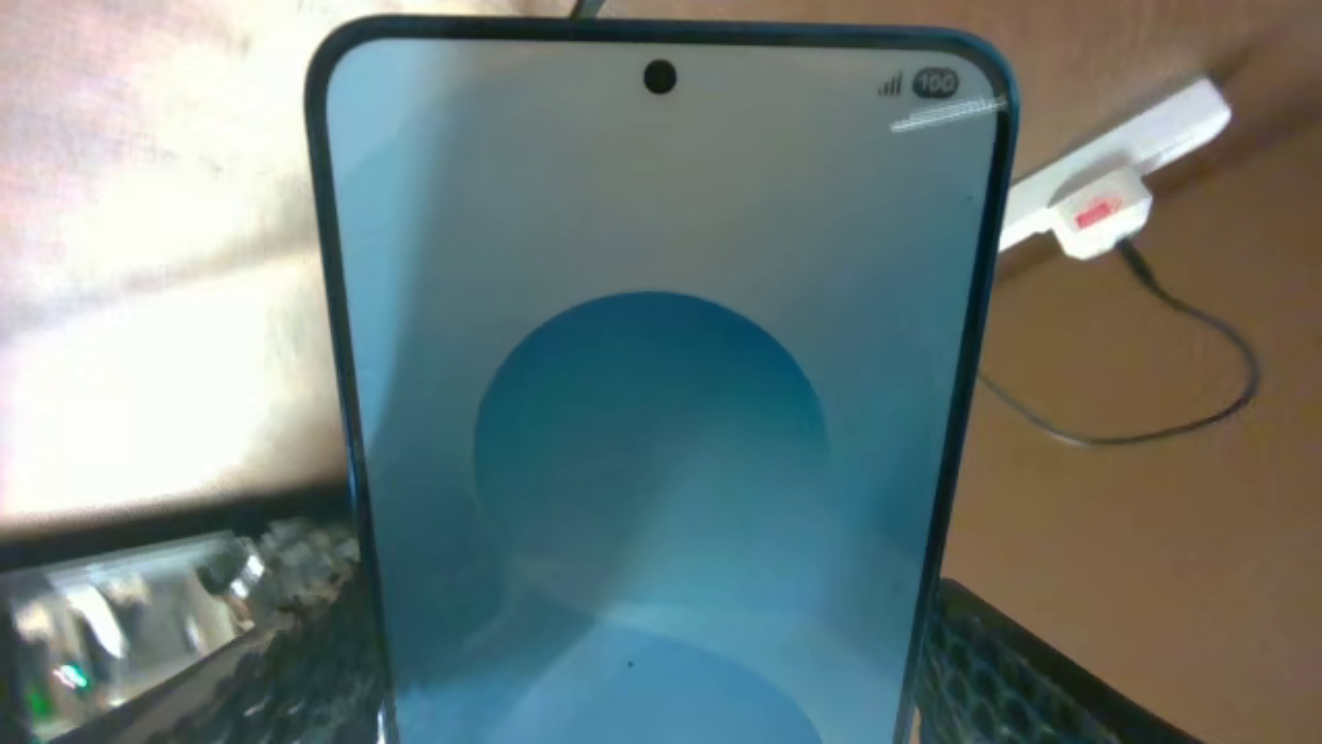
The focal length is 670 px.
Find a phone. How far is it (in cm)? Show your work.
Position in the image: (657, 215)
Edges: (339, 378), (969, 391)
Size in the image = sqrt((969 - 339)^2 + (391 - 378)^2) = 630 px
Actual size: about 7.4 cm
Depth = focal length * actual size / size in the image = 670 * 7.4 / 630 = 7.9 cm
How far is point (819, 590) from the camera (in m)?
0.09
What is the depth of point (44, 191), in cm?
14.1
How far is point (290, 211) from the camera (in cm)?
17.7
